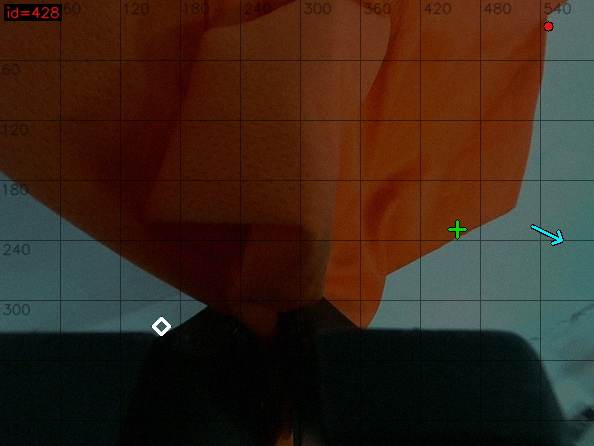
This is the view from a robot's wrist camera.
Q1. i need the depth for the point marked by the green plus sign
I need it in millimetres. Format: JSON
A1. {"answer_mm": 258}

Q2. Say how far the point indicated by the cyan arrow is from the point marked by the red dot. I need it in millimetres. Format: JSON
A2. {"answer_mm": 229}

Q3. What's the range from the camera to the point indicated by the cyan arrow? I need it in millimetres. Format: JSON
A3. {"answer_mm": 358}

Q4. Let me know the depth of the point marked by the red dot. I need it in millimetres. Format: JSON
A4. {"answer_mm": 212}

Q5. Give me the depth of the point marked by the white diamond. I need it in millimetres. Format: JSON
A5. {"answer_mm": 209}

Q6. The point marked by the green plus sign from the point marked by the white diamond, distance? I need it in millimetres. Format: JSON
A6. {"answer_mm": 208}

